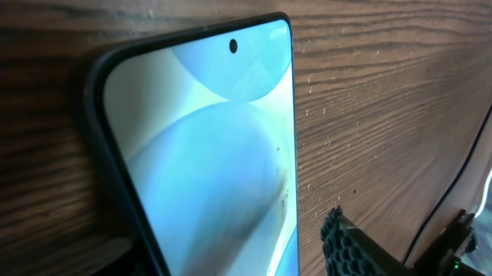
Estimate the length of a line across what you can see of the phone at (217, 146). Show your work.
True size: about 7.7 cm
Endpoints: (89, 150), (294, 144)
Size in pixels = sqrt((294 - 89)^2 + (150 - 144)^2) = 205 px
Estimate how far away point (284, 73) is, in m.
0.095
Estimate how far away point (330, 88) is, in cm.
12.3
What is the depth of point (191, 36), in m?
0.069
